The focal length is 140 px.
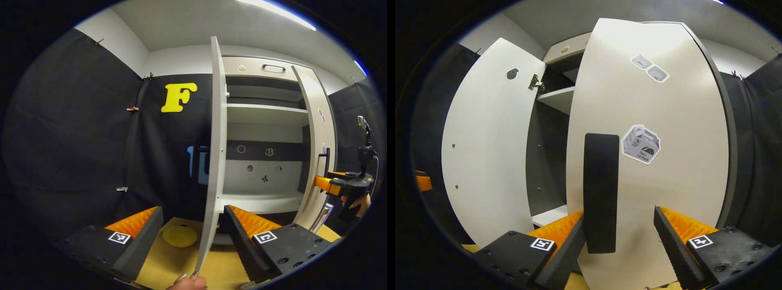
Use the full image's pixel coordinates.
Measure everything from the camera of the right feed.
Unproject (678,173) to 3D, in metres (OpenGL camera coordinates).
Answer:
(0.114, -0.043, -0.148)

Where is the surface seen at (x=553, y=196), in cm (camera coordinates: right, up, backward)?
(-14.2, -21.9, -49.8)

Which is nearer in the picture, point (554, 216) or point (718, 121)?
point (718, 121)

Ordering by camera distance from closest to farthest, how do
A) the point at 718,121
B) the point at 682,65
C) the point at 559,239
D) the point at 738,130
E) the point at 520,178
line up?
the point at 559,239
the point at 718,121
the point at 682,65
the point at 520,178
the point at 738,130

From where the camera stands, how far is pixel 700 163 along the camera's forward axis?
142mm

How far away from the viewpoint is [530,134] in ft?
1.357

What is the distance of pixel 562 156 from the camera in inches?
21.95

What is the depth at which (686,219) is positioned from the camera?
84mm

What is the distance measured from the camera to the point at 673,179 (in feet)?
0.486

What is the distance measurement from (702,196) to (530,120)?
1.550 feet

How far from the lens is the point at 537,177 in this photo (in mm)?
437

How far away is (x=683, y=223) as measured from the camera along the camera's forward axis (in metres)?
0.081

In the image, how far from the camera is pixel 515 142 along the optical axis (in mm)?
360

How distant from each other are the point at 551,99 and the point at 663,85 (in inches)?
14.00

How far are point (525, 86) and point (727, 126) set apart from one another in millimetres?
505

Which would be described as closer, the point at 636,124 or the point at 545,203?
the point at 636,124

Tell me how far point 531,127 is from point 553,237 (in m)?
0.389
